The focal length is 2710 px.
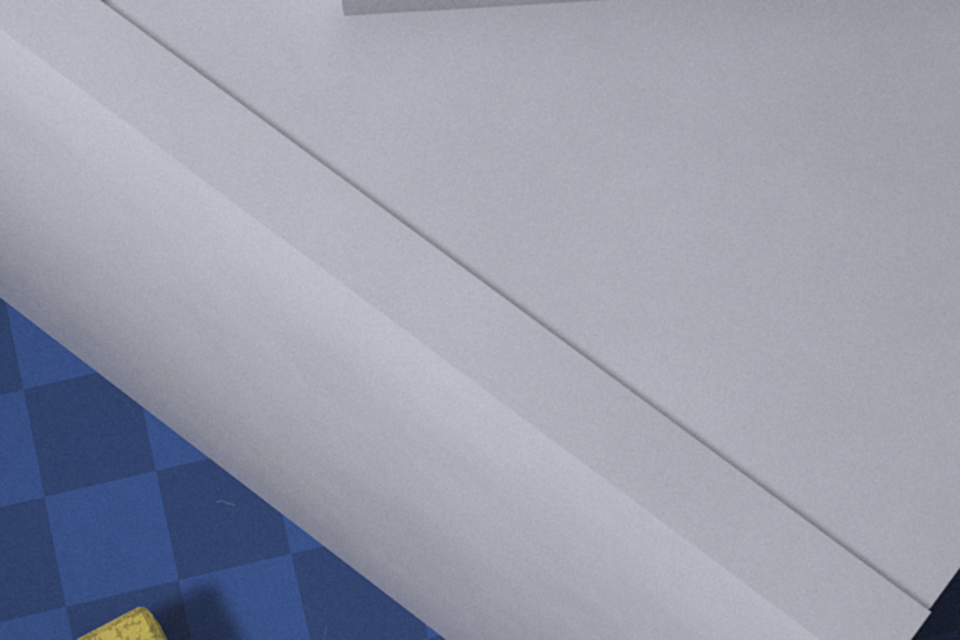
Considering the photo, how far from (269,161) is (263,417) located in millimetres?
198

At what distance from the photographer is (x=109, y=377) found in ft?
2.60

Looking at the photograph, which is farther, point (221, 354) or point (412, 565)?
point (412, 565)

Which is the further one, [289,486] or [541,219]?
[289,486]

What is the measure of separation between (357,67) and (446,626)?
318 mm

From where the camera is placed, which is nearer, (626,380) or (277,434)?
(626,380)

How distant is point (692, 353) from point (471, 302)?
37mm

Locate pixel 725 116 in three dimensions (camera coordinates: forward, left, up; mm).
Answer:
(459, -41, 34)

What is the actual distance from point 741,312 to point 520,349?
37 mm

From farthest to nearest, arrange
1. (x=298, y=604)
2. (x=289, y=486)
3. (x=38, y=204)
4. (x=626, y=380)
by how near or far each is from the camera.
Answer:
(x=298, y=604) > (x=289, y=486) > (x=38, y=204) > (x=626, y=380)

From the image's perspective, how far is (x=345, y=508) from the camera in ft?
2.25

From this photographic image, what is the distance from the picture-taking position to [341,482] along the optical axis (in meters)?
0.65

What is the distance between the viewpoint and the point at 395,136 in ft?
1.50

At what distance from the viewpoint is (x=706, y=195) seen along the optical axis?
0.46 metres

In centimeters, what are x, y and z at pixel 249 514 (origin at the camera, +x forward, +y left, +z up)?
(79.0, 6.7, -5.7)

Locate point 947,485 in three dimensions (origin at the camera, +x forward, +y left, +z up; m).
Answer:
(0.441, -0.076, -0.027)

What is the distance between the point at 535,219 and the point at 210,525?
0.35 meters

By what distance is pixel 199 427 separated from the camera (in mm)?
749

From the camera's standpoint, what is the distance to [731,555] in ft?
1.44

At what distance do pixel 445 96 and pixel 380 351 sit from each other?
49 mm

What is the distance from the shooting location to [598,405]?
1.460ft

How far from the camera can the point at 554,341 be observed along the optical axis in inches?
17.64

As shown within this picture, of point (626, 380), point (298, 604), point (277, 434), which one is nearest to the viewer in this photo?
point (626, 380)
